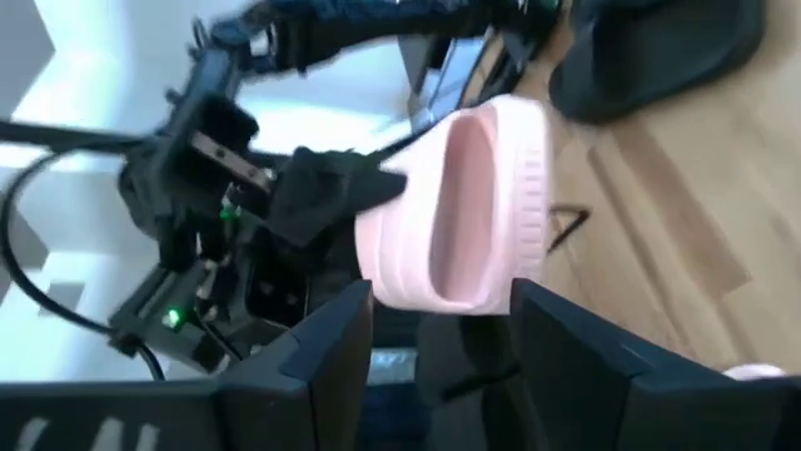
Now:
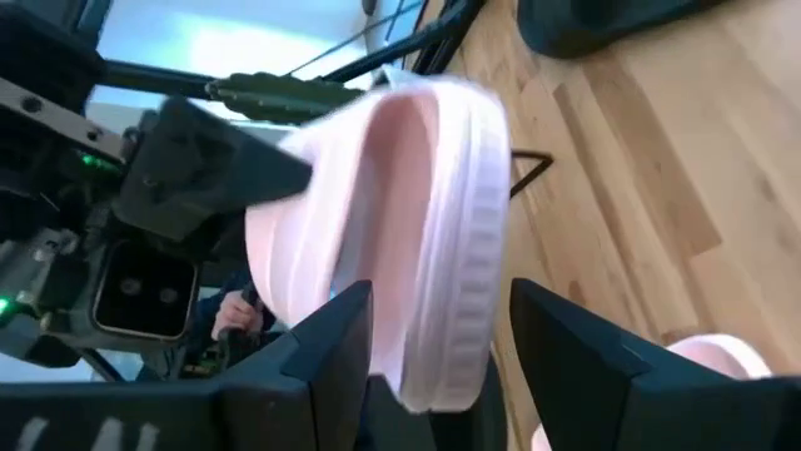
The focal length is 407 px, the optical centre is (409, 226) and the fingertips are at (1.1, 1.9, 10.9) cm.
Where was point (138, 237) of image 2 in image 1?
[271, 252]
